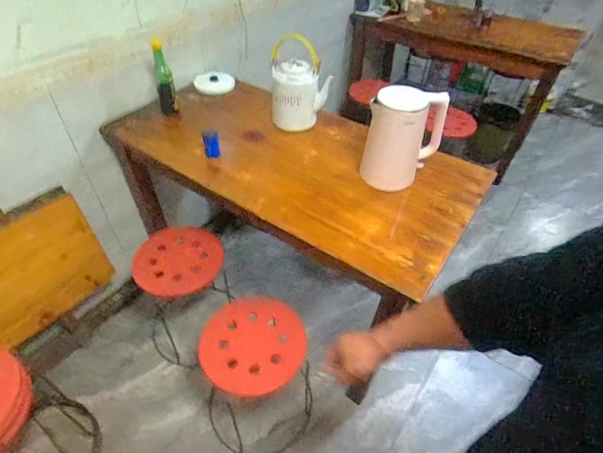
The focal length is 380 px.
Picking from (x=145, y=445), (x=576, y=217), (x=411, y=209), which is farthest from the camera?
(x=576, y=217)

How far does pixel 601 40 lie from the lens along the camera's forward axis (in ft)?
5.54

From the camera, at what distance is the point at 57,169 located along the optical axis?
113.2 centimetres

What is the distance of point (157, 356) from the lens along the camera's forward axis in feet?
4.57

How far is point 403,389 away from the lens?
1327 mm

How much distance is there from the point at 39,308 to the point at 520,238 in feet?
6.08

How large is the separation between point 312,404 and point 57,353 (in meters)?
0.92

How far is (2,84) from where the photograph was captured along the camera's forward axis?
0.91 meters

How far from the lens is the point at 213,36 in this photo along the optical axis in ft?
4.51

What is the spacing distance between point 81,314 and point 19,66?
838 mm

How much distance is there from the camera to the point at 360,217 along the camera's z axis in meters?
0.97

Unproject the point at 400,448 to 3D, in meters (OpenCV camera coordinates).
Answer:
(0.313, 0.703, 1.203)

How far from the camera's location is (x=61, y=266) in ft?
4.03

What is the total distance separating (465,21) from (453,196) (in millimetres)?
581

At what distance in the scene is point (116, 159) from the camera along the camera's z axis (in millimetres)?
1236

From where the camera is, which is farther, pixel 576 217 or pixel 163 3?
pixel 576 217

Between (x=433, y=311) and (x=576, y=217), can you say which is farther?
(x=576, y=217)

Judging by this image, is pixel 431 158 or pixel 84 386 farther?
pixel 84 386

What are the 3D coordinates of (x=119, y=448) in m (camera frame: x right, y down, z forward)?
(-0.569, 0.693, 1.183)

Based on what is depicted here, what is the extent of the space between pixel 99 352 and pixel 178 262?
485 mm

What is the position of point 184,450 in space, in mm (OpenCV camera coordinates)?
(-367, 707, 1195)

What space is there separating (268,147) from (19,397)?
0.87 metres

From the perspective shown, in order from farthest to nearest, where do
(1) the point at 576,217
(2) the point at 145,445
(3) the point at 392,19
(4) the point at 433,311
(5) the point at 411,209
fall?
(1) the point at 576,217 → (3) the point at 392,19 → (2) the point at 145,445 → (5) the point at 411,209 → (4) the point at 433,311
